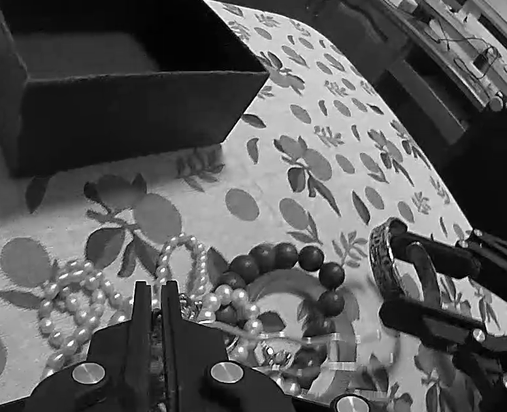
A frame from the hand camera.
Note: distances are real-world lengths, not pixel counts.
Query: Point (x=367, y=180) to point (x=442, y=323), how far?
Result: About 0.167 meters
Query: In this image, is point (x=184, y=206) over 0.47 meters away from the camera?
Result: No
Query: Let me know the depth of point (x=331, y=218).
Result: About 0.257 meters
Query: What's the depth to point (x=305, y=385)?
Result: About 0.173 meters
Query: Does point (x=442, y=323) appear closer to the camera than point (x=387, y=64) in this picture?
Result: Yes
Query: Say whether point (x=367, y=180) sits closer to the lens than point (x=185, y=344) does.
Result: No
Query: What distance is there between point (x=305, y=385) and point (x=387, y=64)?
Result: About 1.367 meters
